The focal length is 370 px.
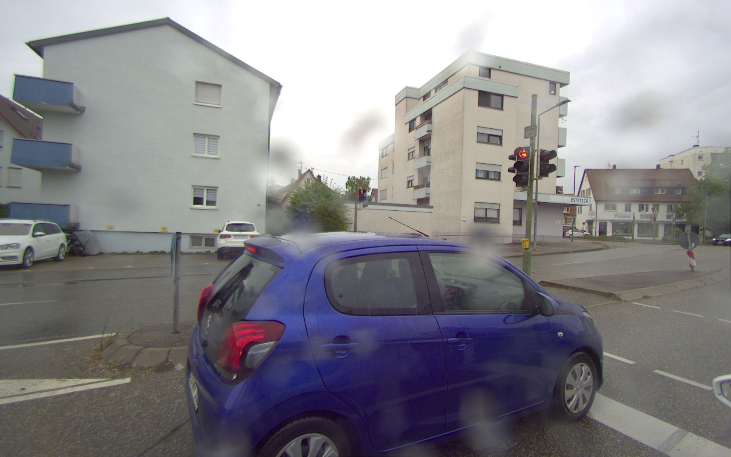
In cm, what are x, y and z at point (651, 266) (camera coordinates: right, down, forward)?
(1000, 120, 1324)

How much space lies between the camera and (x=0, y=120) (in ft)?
96.5

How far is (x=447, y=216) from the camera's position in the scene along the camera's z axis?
101 ft

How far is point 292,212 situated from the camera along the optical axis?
17.8 meters

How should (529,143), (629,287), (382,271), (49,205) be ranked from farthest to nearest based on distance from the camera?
(49,205) > (629,287) > (529,143) > (382,271)

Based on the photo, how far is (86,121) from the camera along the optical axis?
17.9 m

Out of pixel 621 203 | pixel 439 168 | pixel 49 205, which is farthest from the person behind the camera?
pixel 621 203

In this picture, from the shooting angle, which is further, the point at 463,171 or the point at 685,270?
the point at 463,171

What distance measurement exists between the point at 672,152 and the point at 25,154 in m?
94.3

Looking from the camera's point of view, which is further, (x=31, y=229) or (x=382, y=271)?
(x=31, y=229)

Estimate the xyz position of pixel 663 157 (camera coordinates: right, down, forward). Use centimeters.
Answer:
(6029, -1444, 7650)

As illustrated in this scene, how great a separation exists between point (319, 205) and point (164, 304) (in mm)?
9622

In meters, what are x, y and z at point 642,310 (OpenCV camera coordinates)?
(5.07, 1.40, 6.93)

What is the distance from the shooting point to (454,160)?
29.9 metres

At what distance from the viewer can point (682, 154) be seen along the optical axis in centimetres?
7012

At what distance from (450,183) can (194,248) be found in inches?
772

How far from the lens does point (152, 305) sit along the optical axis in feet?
61.9

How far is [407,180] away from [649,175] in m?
56.7

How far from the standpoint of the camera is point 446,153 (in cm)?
3102

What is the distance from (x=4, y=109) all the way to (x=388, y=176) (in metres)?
36.9

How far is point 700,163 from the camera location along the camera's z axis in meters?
59.3

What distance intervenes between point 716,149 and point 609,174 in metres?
17.5

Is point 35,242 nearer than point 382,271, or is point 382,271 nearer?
point 382,271
